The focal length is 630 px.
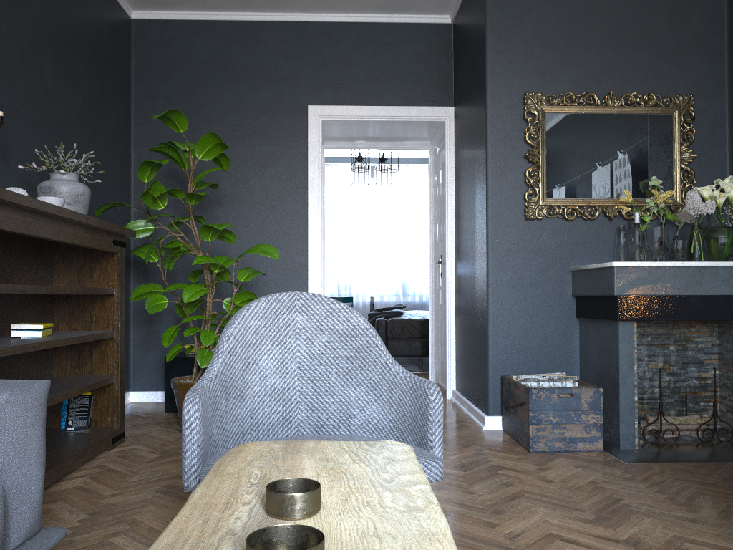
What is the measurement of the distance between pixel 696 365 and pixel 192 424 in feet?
11.1

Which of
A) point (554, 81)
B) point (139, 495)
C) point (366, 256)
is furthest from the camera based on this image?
point (366, 256)

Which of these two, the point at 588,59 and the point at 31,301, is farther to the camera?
the point at 588,59

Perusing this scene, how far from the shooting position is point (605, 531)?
7.04 ft

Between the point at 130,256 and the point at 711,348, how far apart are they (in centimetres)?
407

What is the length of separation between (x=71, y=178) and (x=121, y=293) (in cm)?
68

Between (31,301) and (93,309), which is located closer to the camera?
(31,301)

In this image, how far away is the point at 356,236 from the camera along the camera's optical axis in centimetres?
945

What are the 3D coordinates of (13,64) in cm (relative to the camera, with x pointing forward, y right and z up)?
(315, -175, 109)

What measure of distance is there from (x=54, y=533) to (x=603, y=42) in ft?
12.6

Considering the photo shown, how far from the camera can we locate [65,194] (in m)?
3.04

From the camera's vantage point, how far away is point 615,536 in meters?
2.10

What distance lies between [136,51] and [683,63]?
3884 mm

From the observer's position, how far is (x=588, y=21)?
3.88 metres

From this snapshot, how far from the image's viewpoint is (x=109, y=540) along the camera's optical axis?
6.82ft

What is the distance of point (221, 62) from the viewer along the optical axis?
4.93m

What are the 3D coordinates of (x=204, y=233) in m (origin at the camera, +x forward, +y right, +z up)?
(3.79, -0.97, 0.31)

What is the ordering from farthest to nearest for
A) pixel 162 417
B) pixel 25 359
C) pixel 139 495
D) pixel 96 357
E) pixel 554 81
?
pixel 162 417 > pixel 554 81 > pixel 96 357 > pixel 25 359 > pixel 139 495

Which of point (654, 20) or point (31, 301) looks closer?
point (31, 301)

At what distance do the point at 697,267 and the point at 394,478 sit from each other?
293 cm

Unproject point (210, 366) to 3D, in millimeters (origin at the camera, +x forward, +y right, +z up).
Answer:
(1629, -402, -208)

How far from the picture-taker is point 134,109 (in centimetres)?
490

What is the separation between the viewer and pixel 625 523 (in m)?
2.22
